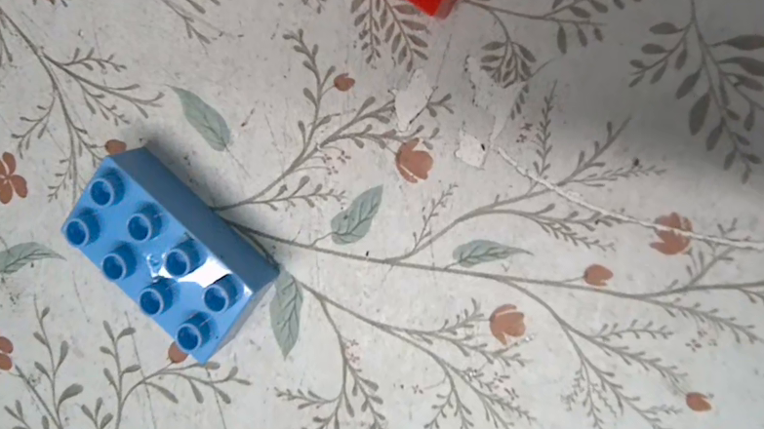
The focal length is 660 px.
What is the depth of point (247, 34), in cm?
21.5
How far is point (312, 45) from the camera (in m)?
0.211
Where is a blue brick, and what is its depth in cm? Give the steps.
Position in the image: (144, 229)
Opposite edges: (90, 182), (242, 319)
Size in pixels = sqrt((242 - 90)^2 + (319 - 182)^2) = 205 px
Actual size ≈ 6.4 cm
Depth = focal length * actual size / size in pixels = 660 * 6.4 / 205 = 20.6 cm
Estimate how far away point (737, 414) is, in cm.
20.0
